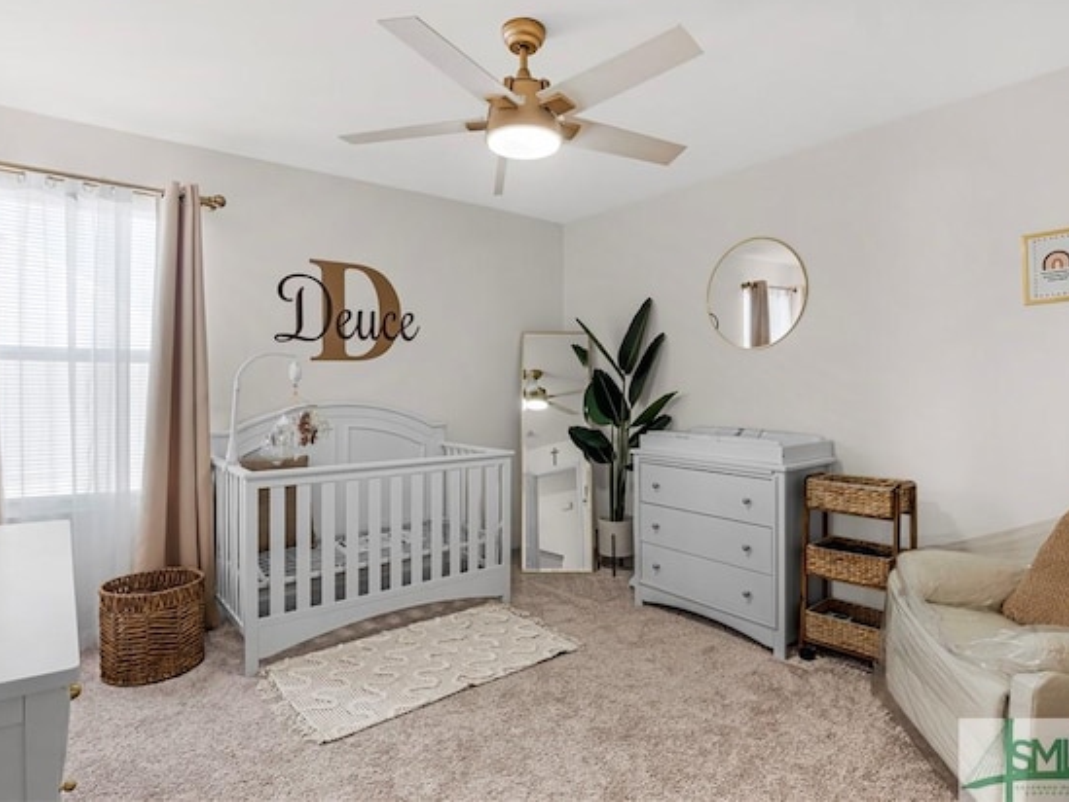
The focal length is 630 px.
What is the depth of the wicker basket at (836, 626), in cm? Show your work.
Opposite edges: (802, 619), (880, 637)
Real span ≈ 33.4 cm
Apparent span = √((880 - 802)² + (637 - 619)²) = 80 px
Distance from the camera = focal length × real span / apparent span = 630 × 33.4 / 80 = 263.0 cm
